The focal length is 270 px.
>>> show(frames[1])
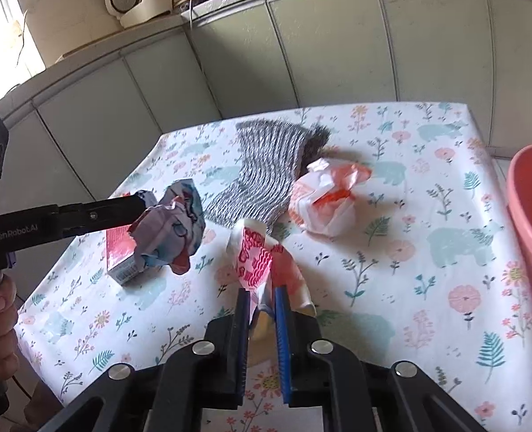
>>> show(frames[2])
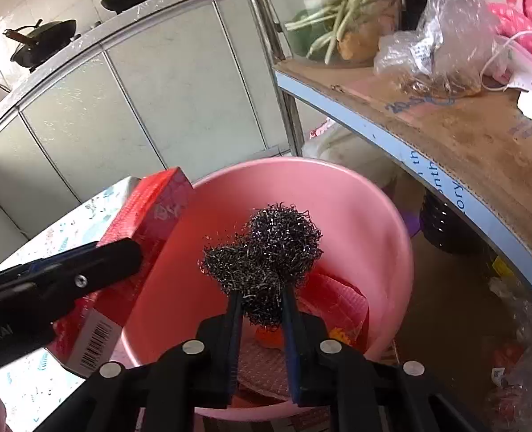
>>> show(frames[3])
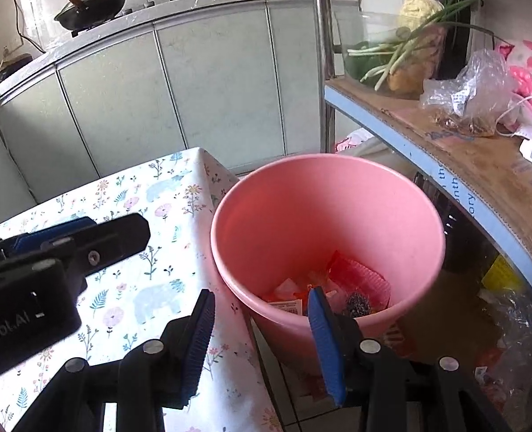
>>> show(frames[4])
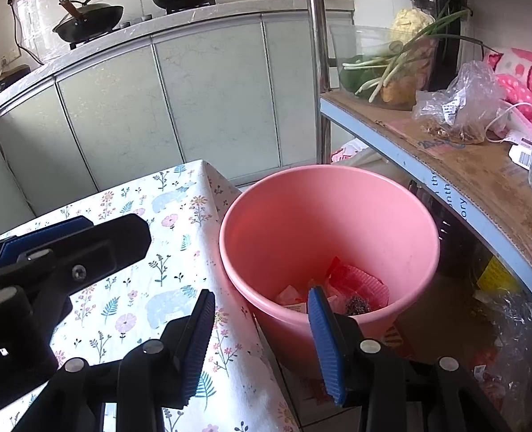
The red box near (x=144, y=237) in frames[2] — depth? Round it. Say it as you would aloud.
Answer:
five inches
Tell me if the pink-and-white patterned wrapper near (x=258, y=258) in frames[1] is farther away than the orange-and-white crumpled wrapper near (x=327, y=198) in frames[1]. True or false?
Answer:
false
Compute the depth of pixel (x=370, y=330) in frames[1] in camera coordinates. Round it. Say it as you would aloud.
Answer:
six inches
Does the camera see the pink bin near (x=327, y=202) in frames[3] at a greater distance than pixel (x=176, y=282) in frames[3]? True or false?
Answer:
true
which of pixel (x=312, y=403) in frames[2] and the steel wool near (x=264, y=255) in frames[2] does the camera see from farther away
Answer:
the steel wool near (x=264, y=255) in frames[2]
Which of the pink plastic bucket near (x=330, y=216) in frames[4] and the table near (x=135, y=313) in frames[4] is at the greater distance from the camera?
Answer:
the pink plastic bucket
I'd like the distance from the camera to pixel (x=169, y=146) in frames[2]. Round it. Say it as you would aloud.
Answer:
thirty-eight inches
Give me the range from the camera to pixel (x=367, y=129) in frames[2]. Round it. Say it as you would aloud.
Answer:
eleven inches
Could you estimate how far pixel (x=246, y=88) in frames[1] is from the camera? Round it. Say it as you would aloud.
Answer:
forty-two inches
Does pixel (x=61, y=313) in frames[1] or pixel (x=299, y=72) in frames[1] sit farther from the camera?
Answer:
pixel (x=299, y=72) in frames[1]
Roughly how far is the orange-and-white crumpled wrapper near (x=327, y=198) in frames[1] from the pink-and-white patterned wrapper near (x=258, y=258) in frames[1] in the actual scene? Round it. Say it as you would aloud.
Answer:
three inches
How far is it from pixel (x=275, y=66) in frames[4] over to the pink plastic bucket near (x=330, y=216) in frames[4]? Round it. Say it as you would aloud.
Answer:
thirty-one inches
